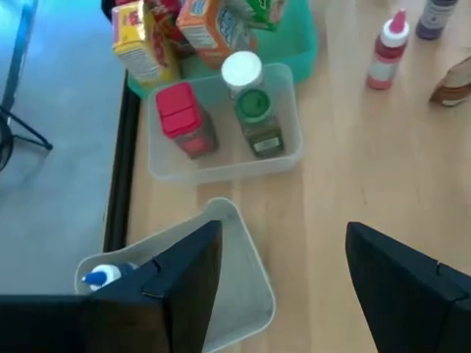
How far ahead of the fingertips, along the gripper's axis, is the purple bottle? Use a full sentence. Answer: Only counting the approach direction, the purple bottle is forward of the fingertip plane by 35.4 centimeters.
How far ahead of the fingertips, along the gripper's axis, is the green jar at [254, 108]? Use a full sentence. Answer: Only counting the approach direction, the green jar at [254, 108] is forward of the fingertip plane by 24.1 centimeters.
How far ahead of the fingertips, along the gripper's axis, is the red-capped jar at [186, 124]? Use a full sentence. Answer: Only counting the approach direction, the red-capped jar at [186, 124] is forward of the fingertip plane by 27.2 centimeters.
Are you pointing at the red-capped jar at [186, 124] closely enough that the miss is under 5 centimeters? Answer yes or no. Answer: No.
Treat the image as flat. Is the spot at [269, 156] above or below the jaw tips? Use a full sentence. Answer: In the image, the spot at [269, 156] is above the jaw tips.
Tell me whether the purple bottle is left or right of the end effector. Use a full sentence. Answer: Measured against the claw, the purple bottle lies right.
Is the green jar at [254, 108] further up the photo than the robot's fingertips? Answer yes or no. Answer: Yes.
